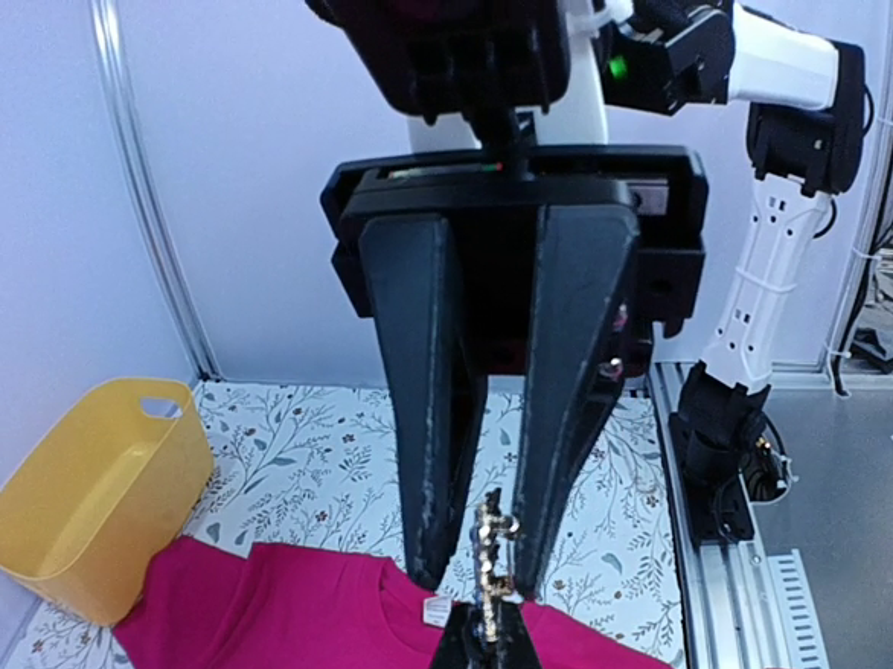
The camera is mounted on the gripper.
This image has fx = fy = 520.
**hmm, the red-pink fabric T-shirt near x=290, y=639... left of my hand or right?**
left

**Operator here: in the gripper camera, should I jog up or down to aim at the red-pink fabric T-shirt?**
down

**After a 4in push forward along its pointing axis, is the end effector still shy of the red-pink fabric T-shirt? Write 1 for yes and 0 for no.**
1

